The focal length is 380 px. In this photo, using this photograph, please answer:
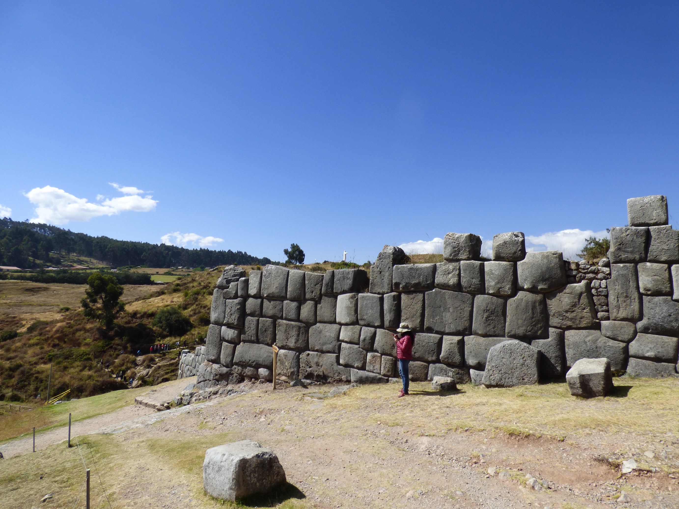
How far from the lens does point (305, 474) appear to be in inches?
175

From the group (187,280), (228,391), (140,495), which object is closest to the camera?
(140,495)

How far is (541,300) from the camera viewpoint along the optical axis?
7172mm

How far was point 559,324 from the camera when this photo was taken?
23.0 feet

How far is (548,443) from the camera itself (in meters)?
4.37

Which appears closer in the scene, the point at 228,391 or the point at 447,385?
the point at 447,385

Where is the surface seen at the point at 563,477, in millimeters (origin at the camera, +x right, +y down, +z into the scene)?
(2170, 2164, 3709)

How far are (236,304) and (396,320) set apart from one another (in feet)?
16.9

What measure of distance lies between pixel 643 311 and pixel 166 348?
1107 inches

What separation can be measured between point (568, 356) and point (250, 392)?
7.22m

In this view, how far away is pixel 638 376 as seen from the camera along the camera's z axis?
20.4 ft

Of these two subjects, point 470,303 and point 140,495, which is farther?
point 470,303

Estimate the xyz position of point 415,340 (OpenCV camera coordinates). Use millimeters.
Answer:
(1671, 1889, 8391)

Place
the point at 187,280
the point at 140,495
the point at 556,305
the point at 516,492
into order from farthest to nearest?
the point at 187,280 > the point at 556,305 > the point at 140,495 > the point at 516,492

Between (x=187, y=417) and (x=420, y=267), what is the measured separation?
20.1 feet

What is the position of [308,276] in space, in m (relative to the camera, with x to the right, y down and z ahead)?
(-0.83, 0.59, 10.16)

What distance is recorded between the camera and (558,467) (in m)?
3.88

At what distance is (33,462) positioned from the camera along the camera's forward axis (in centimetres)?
632

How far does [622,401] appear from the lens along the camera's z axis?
5258 millimetres

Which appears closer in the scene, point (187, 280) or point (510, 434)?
point (510, 434)

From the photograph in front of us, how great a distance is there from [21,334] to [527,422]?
129 feet

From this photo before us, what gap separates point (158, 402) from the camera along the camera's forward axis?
11195 millimetres

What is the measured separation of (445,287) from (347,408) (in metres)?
3.16
